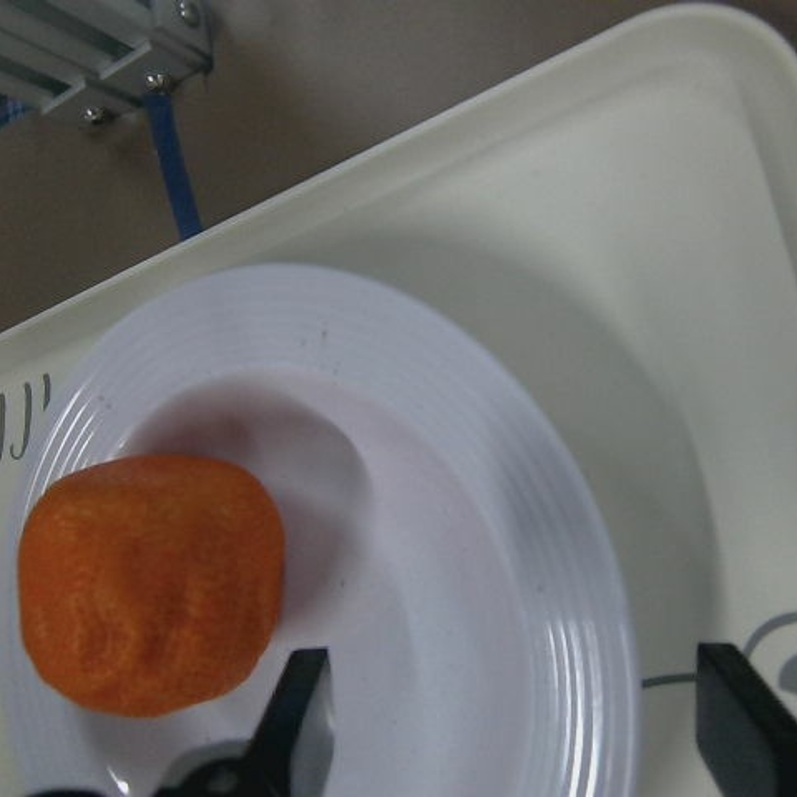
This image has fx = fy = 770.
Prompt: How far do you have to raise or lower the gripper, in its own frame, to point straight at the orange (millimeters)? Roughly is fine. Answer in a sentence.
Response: Nudge it 13 mm up.

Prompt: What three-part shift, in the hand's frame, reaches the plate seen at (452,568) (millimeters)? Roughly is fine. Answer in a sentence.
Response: Travel 13 mm left, 2 mm up and 69 mm forward.

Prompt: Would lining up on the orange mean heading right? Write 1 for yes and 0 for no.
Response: 0

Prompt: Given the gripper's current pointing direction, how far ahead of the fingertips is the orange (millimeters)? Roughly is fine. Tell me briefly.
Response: 49 mm ahead.

